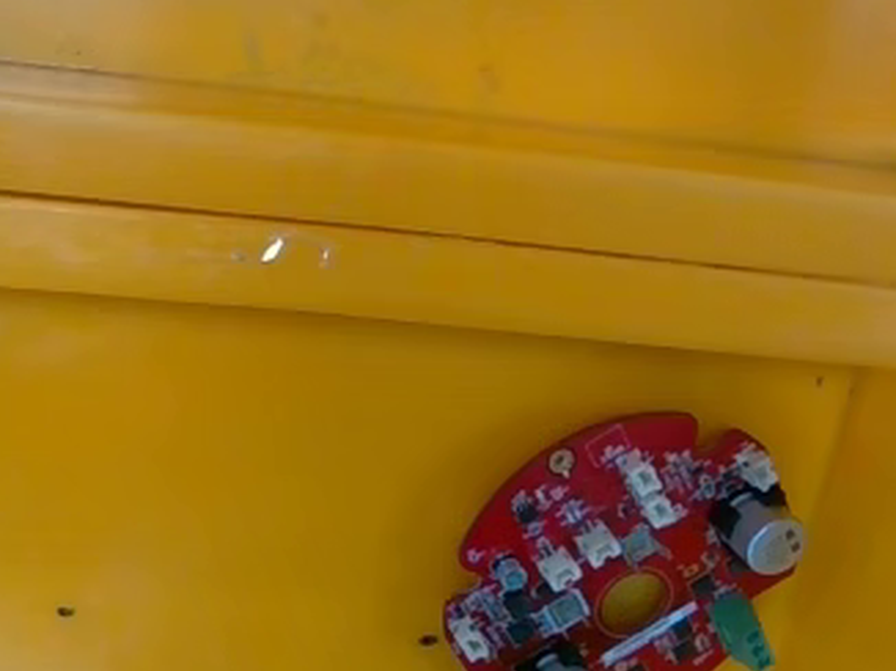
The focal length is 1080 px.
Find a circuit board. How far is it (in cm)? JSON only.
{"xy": [553, 562], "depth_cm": 26.5}
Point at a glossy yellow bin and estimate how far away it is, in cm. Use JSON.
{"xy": [105, 232], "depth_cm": 18.1}
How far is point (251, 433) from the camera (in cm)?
26.2
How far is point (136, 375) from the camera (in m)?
0.26
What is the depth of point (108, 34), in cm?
23.0
